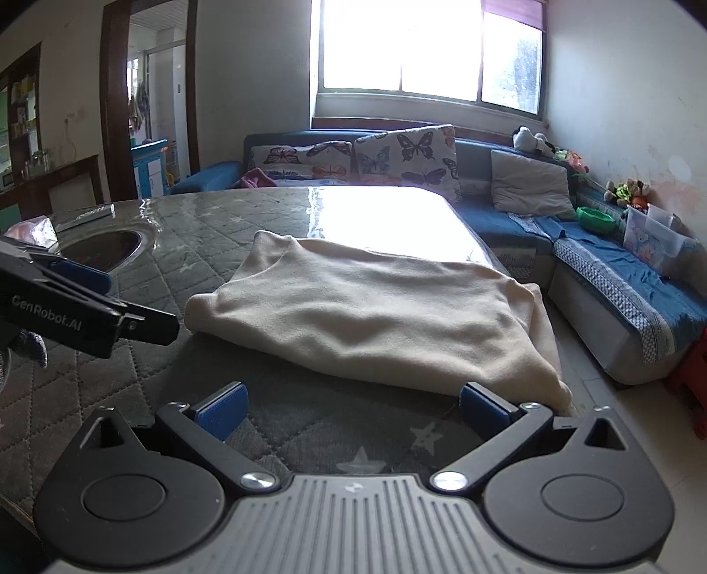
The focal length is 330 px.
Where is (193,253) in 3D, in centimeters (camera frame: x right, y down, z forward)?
(-19.8, -6.6, 36.7)

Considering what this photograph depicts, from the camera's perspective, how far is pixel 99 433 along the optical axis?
2.44 inches

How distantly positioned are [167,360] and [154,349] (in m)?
0.020

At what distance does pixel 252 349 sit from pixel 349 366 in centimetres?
7.6

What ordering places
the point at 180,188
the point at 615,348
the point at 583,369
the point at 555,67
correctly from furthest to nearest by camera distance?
the point at 555,67, the point at 180,188, the point at 583,369, the point at 615,348

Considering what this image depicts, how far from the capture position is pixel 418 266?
0.937 ft

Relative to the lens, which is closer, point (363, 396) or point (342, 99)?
point (363, 396)

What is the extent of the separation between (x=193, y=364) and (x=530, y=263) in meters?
1.608

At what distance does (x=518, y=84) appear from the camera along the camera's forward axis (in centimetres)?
216.9

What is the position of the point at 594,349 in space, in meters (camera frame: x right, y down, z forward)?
(1.032, 0.180, 1.127)

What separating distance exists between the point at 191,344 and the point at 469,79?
300.6cm

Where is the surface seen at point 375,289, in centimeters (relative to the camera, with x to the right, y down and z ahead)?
(1.6, -1.4, 26.0)

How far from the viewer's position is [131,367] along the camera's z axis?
0.201 m

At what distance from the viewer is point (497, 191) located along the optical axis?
70.92 inches

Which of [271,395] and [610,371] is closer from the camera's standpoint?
[271,395]

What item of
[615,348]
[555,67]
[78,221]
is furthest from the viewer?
[555,67]

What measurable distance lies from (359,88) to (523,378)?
9.087 ft

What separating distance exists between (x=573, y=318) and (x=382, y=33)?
2529 mm

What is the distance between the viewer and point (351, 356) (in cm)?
19.9

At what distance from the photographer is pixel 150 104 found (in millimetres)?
2817

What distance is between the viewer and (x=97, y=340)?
0.095 meters

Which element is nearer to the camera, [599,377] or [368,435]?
[368,435]

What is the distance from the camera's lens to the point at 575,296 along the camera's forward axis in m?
1.272
